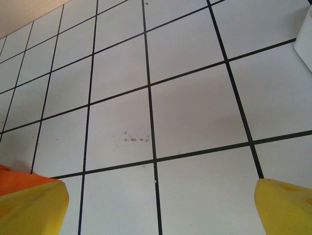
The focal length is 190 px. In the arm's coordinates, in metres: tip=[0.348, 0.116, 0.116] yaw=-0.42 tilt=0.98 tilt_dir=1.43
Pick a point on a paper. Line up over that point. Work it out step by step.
Paper: pixel (12, 173)
Spot straight below the gripper: (203, 202)
Error right in the image: about -0.274 m
Error up in the image: about 0.050 m
Image right, in the arm's axes = (cos(yaw), sin(yaw)) = (cos(-0.42), sin(-0.42)) = (0.913, -0.408)
Image up, in the arm's axes = (-sin(yaw), cos(yaw)) = (0.408, 0.913)
Move = error right * image right + error up * image up = -0.274 * (0.913, -0.408) + 0.050 * (0.408, 0.913) = (-0.230, 0.157) m
New position = tip + move = (0.348, 0.116) + (-0.230, 0.157) = (0.118, 0.273) m
Length of the move = sqrt((-0.230)^2 + 0.157^2) = 0.278 m
Lined up before the move (within 0.02 m)? 0.278 >= 0.02, so no
